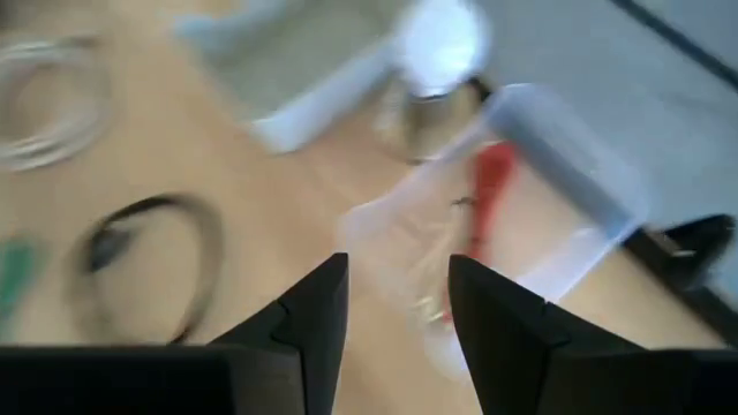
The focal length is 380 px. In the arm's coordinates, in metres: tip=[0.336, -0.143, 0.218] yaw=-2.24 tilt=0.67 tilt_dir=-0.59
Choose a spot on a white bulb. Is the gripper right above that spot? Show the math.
White bulb: at (444, 34)
Where the gripper would land: (394, 307)
Offset right in the image ≈ 0.032 m
Offset up in the image ≈ 0.161 m
Image right, in the arm's axes = (cos(yaw), sin(yaw)) = (cos(-2.24), sin(-2.24)) = (-0.620, -0.784)
Image up, in the arm's axes = (-sin(yaw), cos(yaw)) = (0.784, -0.620)
Move = offset right × image right + offset up × image up = 0.032 × (-0.620, -0.784) + 0.161 × (0.784, -0.620) = (0.106, -0.125) m
New position = tip + move = (0.336, -0.143) + (0.106, -0.125) = (0.442, -0.268) m
Length of the move = √(0.106² + (-0.125)²) = 0.164 m
Lined up (within 0.02 m)? 0.164 ≥ 0.02, so no
